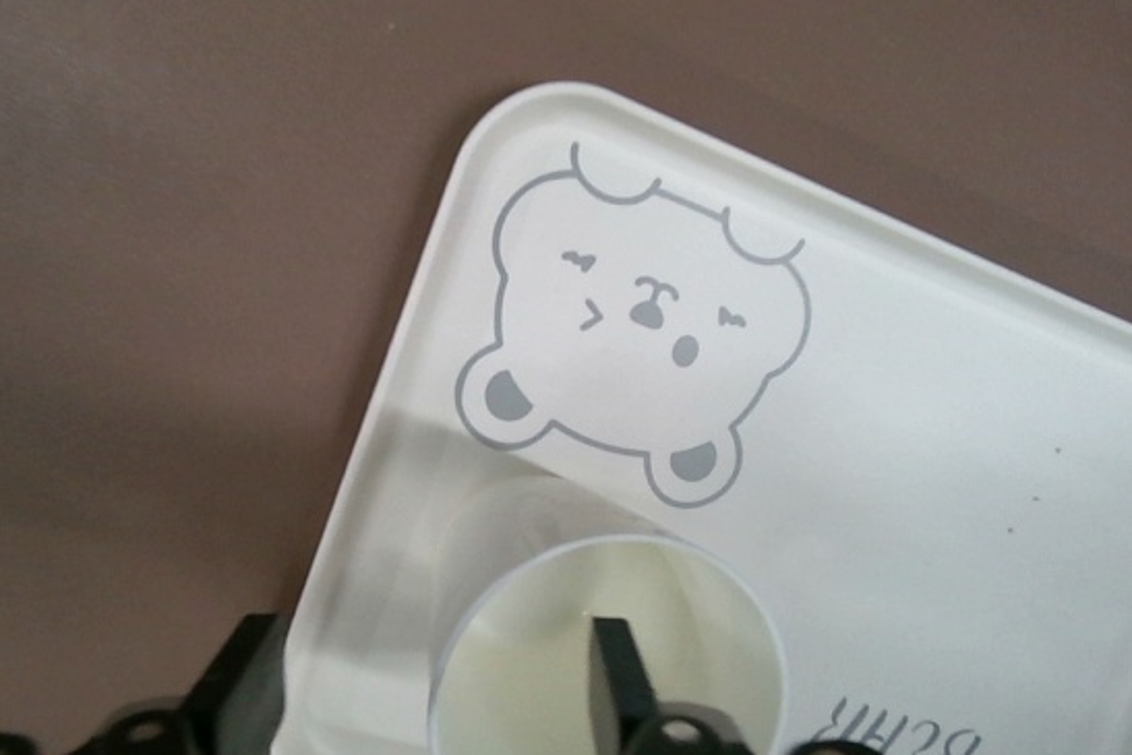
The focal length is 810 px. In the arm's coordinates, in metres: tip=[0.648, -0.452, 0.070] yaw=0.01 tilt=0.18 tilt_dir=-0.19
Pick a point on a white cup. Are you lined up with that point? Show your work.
White cup: pixel (541, 557)
Spot straight below the gripper: (434, 682)
Offset right in the picture ≈ 0.021 m
Offset up in the picture ≈ 0.028 m
Picture right, in the arm's axes = (cos(yaw), sin(yaw)) = (cos(0.01), sin(0.01)) = (1.000, 0.010)
Picture up, in the arm's axes = (-sin(yaw), cos(yaw)) = (-0.010, 1.000)
Move = offset right × picture right + offset up × picture up = 0.021 × (1.000, 0.010) + 0.028 × (-0.010, 1.000) = (0.021, 0.028) m
Target = tip + move = (0.648, -0.452) + (0.021, 0.028) = (0.669, -0.424) m
Distance to move = √(0.021² + 0.028²) = 0.035 m
Lined up (within 0.02 m)? 0.035 ≥ 0.02, so no
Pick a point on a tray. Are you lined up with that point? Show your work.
Tray: pixel (650, 317)
Spot straight below the gripper: (434, 682)
Offset right in the picture ≈ 0.075 m
Offset up in the picture ≈ 0.069 m
Picture right, in the arm's axes = (cos(yaw), sin(yaw)) = (cos(0.01), sin(0.01)) = (1.000, 0.010)
Picture up, in the arm's axes = (-sin(yaw), cos(yaw)) = (-0.010, 1.000)
Move = offset right × picture right + offset up × picture up = 0.075 × (1.000, 0.010) + 0.069 × (-0.010, 1.000) = (0.074, 0.070) m
Target = tip + move = (0.648, -0.452) + (0.074, 0.070) = (0.722, -0.382) m
Distance to move = √(0.074² + 0.070²) = 0.102 m
Lined up (within 0.02 m)? 0.102 ≥ 0.02, so no
